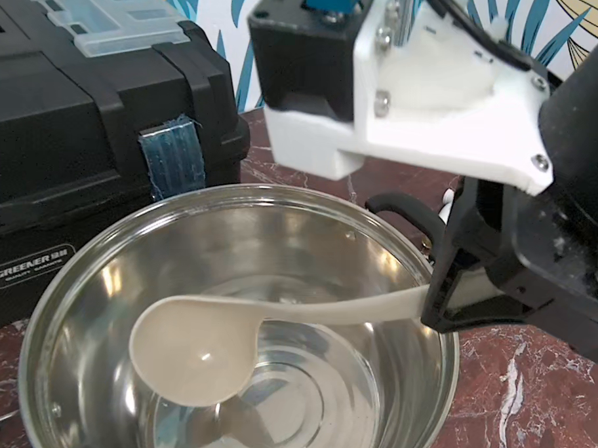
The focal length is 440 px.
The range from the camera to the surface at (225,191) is 38 cm.
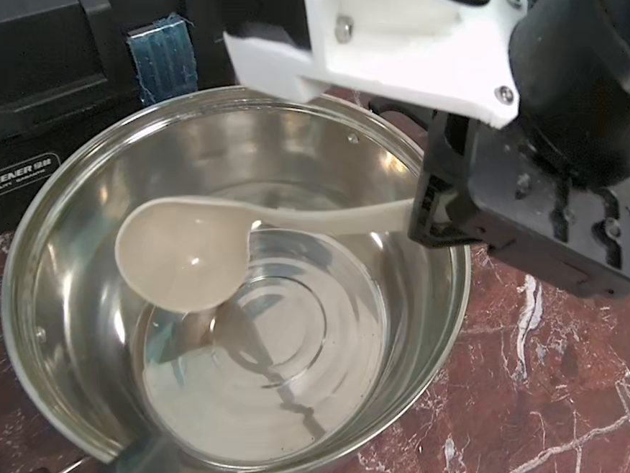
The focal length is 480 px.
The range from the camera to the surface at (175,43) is 40 cm.
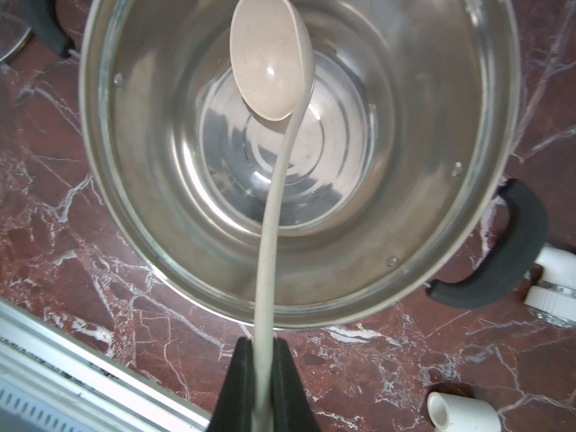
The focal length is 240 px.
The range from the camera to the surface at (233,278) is 19 cm.
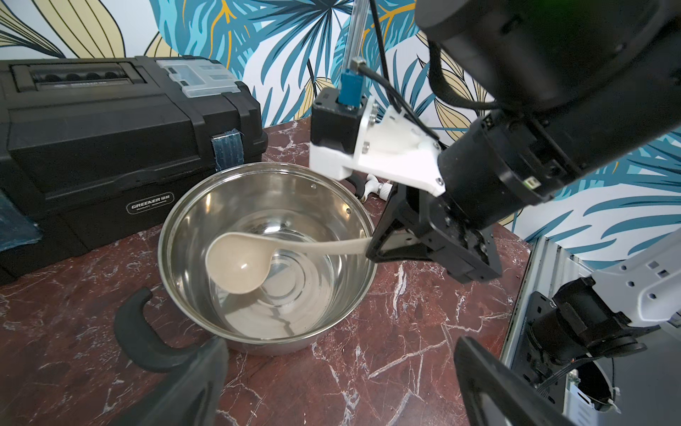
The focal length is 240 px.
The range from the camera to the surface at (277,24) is 58 cm.
